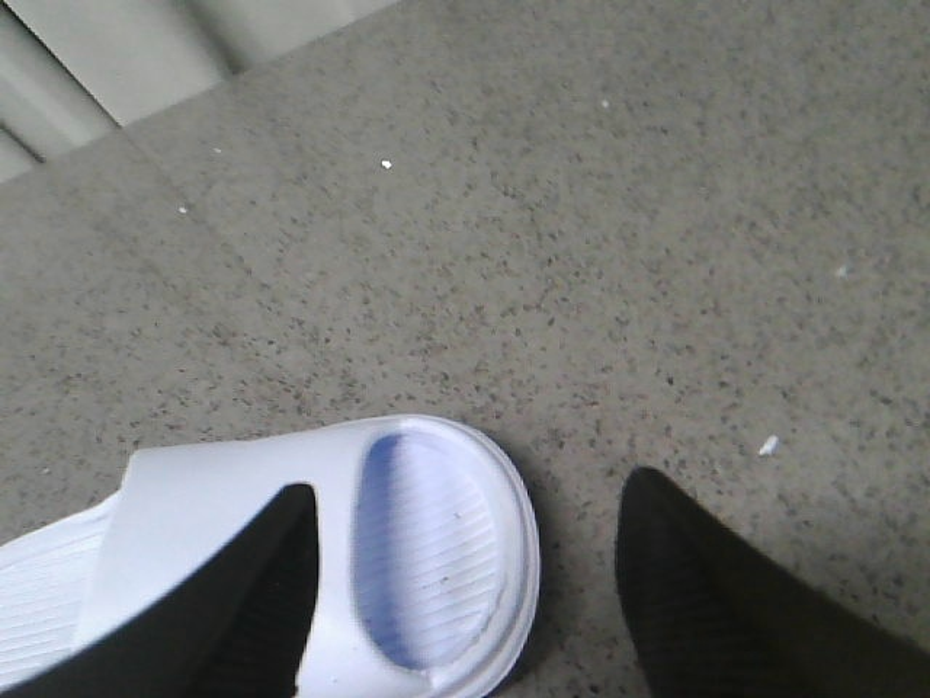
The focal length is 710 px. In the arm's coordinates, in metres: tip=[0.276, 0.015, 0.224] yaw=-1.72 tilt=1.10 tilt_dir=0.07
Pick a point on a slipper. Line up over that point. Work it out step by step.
Slipper: at (198, 509)
Going straight down, the gripper lands at: (632, 682)
Error right in the image ~ -0.113 m
Error up in the image ~ 0.050 m
Image right, in the arm's axes = (cos(yaw), sin(yaw)) = (cos(-1.72), sin(-1.72)) = (-0.149, -0.989)
Image up, in the arm's axes = (-sin(yaw), cos(yaw)) = (0.989, -0.149)
Move = error right * image right + error up * image up = -0.113 * (-0.149, -0.989) + 0.050 * (0.989, -0.149) = (0.066, 0.104) m
Target = tip + move = (0.276, 0.015) + (0.066, 0.104) = (0.342, 0.119) m
Distance to move = sqrt(0.066**2 + 0.104**2) = 0.123 m
Lined up before the move (within 0.02 m)? 0.123 >= 0.02, so no
